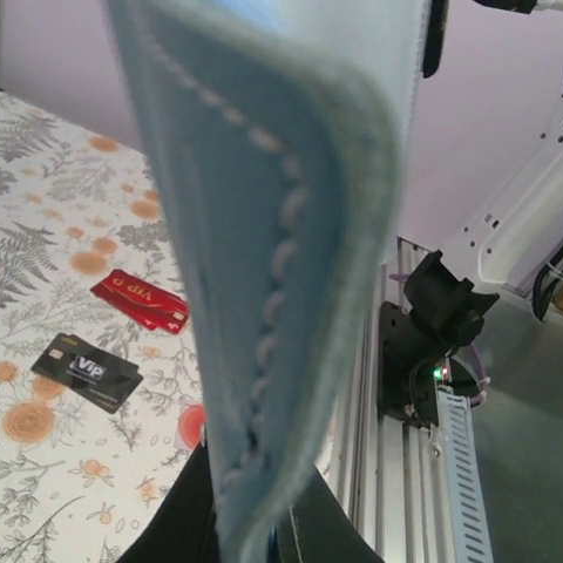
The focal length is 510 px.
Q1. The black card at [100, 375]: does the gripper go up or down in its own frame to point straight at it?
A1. down

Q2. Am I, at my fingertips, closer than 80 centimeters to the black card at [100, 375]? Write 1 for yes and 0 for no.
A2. 1

